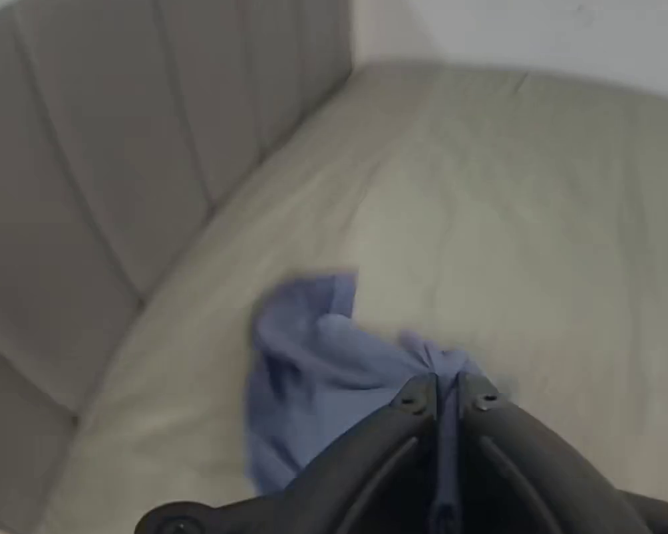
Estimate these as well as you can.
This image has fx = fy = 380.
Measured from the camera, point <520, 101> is 63.9 centimetres away.
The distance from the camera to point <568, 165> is 47.9 centimetres.
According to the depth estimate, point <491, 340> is 32.6 centimetres from the camera.
